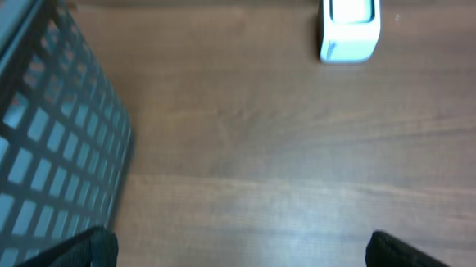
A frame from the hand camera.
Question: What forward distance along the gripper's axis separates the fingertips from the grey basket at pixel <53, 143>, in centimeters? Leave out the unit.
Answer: 14.1

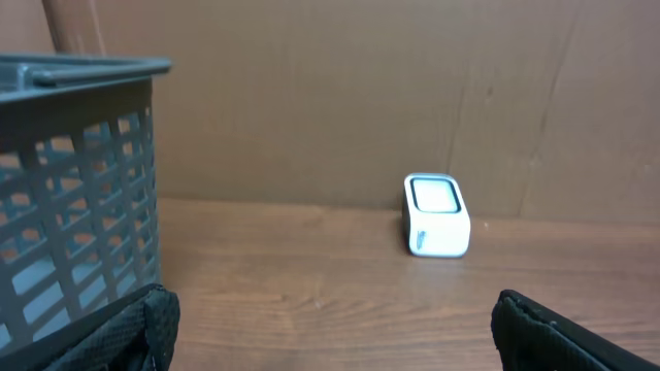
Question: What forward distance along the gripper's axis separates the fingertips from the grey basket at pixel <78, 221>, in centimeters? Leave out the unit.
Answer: 12.5

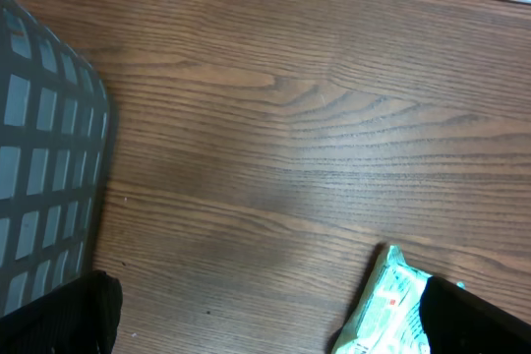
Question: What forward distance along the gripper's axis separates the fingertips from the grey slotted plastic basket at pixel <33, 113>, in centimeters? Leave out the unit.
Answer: 9.2

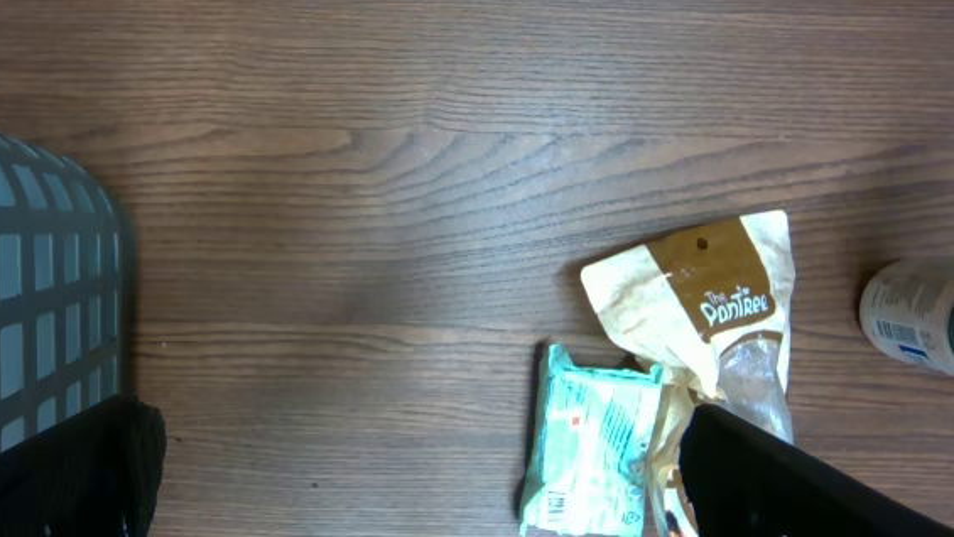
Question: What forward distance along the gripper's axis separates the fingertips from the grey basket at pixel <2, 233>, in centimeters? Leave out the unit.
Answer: 10.6

